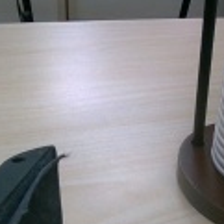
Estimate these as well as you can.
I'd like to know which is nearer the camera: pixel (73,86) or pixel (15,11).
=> Going with pixel (73,86).
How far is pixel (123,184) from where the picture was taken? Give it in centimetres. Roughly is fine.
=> Depth: 22 cm.
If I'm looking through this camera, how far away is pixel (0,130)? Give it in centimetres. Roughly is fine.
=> Its depth is about 27 cm.
